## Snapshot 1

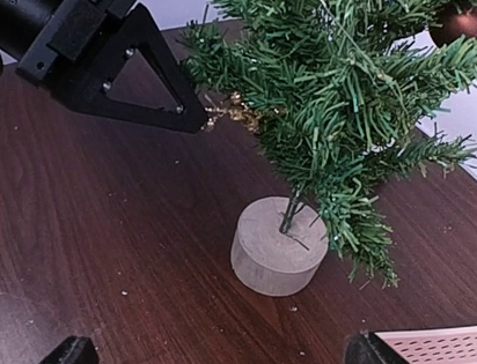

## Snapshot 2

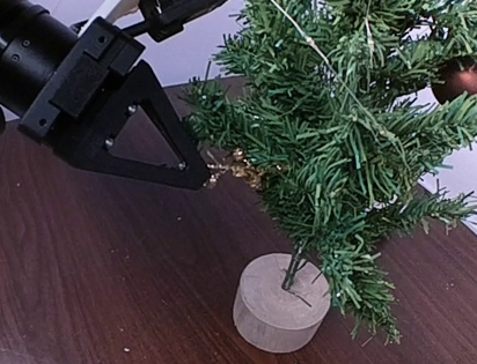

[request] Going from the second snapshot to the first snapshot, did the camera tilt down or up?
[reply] down
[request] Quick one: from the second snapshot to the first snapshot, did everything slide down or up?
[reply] up
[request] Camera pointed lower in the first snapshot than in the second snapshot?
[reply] yes
